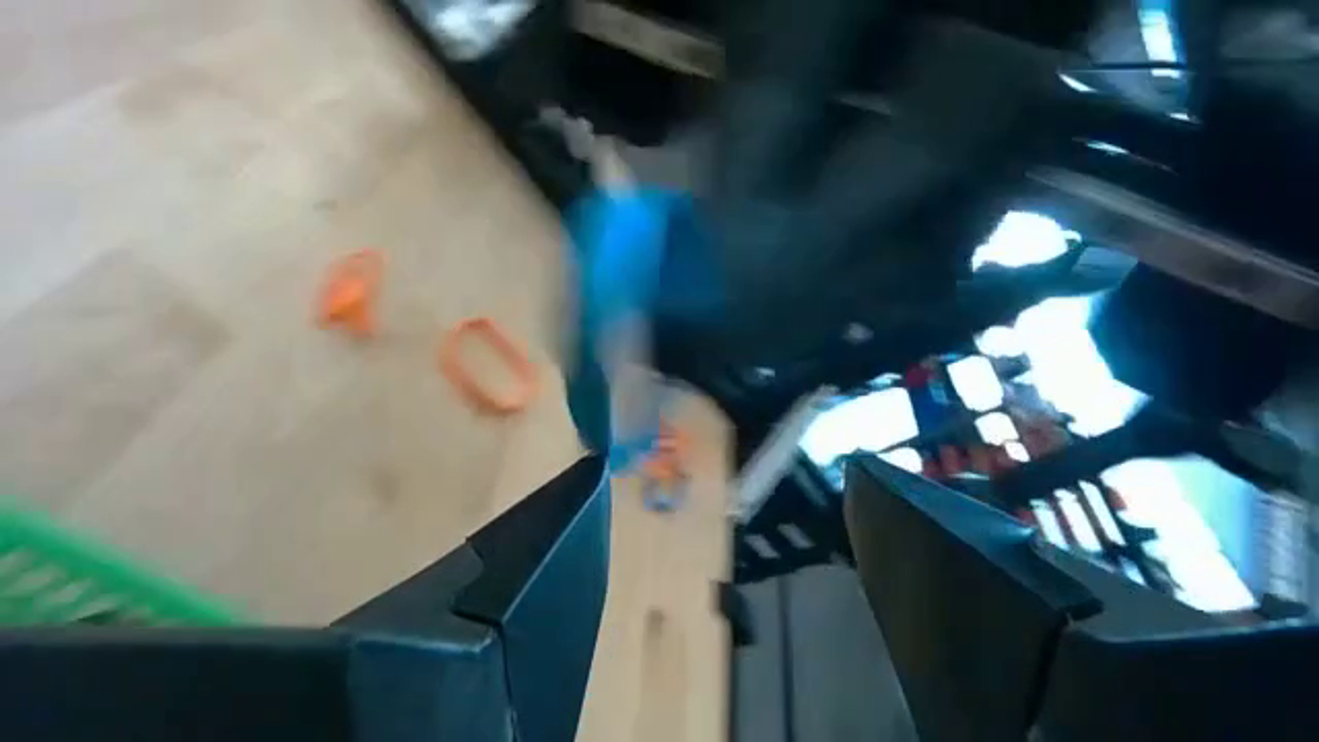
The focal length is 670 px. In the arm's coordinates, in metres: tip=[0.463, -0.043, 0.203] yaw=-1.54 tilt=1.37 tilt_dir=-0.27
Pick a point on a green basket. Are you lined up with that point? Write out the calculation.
Green basket: at (71, 584)
Where the gripper would land if lowered vertically: below the picture
Gap right in the picture ~ -0.044 m
Gap up in the picture ~ 0.014 m
Picture right, in the arm's axes = (cos(yaw), sin(yaw)) = (cos(-1.54), sin(-1.54)) = (0.031, -1.000)
Picture up, in the arm's axes = (-sin(yaw), cos(yaw)) = (1.000, 0.031)
Move = gap right * picture right + gap up * picture up = -0.044 * (0.031, -1.000) + 0.014 * (1.000, 0.031) = (0.013, 0.044) m
Goal = tip + move = (0.463, -0.043) + (0.013, 0.044) = (0.476, 0.001) m
Distance to move = sqrt(0.013**2 + 0.044**2) = 0.046 m
Lined up (within 0.02 m)? 0.046 >= 0.02, so no
